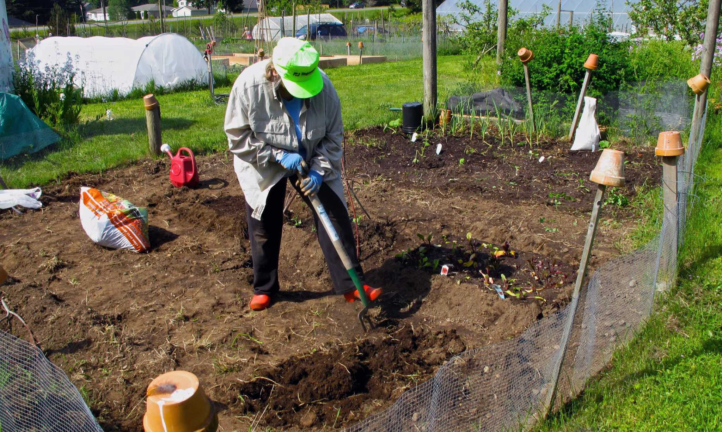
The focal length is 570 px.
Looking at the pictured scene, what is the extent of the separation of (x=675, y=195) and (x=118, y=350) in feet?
11.3

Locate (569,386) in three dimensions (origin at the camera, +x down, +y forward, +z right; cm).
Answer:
(84, 282, 103)

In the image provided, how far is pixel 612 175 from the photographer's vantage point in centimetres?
233

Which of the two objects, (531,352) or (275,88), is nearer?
(531,352)

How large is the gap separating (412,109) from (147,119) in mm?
3406

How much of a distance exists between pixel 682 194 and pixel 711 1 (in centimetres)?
377

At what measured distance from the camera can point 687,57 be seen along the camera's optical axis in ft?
28.4

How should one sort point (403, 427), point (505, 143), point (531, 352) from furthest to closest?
1. point (505, 143)
2. point (531, 352)
3. point (403, 427)

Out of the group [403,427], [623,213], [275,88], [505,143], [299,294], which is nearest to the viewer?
[403,427]

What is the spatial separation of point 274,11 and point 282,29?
49.0ft

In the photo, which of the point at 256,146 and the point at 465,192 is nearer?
the point at 256,146

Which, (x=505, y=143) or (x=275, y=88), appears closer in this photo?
(x=275, y=88)

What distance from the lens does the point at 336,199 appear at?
375cm

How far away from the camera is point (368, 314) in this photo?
3.75 m

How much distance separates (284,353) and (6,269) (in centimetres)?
249

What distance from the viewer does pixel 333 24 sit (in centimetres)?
3130

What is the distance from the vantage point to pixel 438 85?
11.9 meters

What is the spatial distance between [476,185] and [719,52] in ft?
19.5

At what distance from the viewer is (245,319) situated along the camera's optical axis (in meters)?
3.81

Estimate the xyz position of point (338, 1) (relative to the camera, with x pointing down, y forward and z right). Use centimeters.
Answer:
(-2533, 6706, -260)

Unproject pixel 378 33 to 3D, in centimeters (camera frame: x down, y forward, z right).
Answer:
(-955, 2967, 91)

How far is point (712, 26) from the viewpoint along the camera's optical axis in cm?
632

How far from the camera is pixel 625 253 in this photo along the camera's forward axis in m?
4.34
